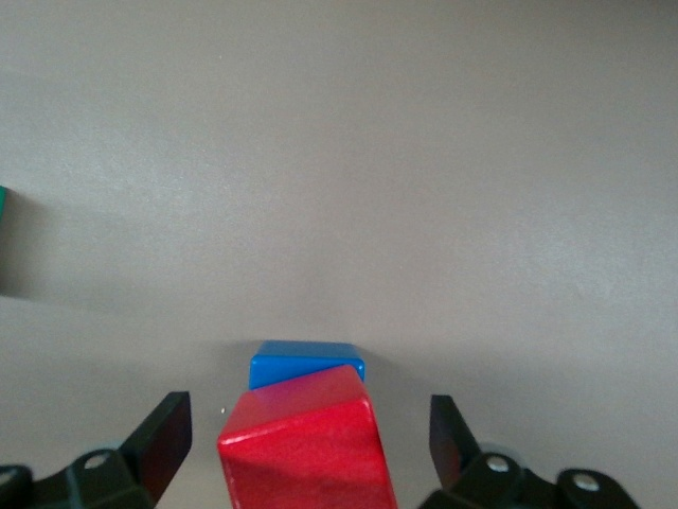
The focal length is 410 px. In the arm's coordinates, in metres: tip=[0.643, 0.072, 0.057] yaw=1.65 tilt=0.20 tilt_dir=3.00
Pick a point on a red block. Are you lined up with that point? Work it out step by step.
Red block: pixel (306, 445)
Going straight down, the gripper lands at: (314, 405)
Offset right in the picture ≈ -0.001 m
Offset up in the picture ≈ -0.006 m
Picture right, in the arm's axes = (cos(yaw), sin(yaw)) = (cos(1.65), sin(1.65)) = (-0.079, 0.997)
Picture up, in the arm's axes = (-sin(yaw), cos(yaw)) = (-0.997, -0.079)
Move = offset right × picture right + offset up × picture up = -0.001 × (-0.079, 0.997) + (-0.006) × (-0.997, -0.079) = (0.006, -0.001) m
New position = tip + move = (0.643, 0.072) + (0.006, -0.001) = (0.649, 0.071) m
Length of the move = √(0.006² + (-0.001)²) = 0.006 m
Lined up (within 0.02 m)? 0.006 < 0.02, so yes
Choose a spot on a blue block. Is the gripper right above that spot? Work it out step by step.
Blue block: pixel (306, 364)
Going straight down, the gripper lands at: (314, 405)
Offset right in the picture ≈ -0.003 m
Offset up in the picture ≈ 0.013 m
Picture right, in the arm's axes = (cos(yaw), sin(yaw)) = (cos(1.65), sin(1.65)) = (-0.079, 0.997)
Picture up, in the arm's axes = (-sin(yaw), cos(yaw)) = (-0.997, -0.079)
Move = offset right × picture right + offset up × picture up = -0.003 × (-0.079, 0.997) + 0.013 × (-0.997, -0.079) = (-0.013, -0.004) m
New position = tip + move = (0.643, 0.072) + (-0.013, -0.004) = (0.630, 0.068) m
Length of the move = √((-0.013)² + (-0.004)²) = 0.014 m
Lined up (within 0.02 m)? 0.014 < 0.02, so yes
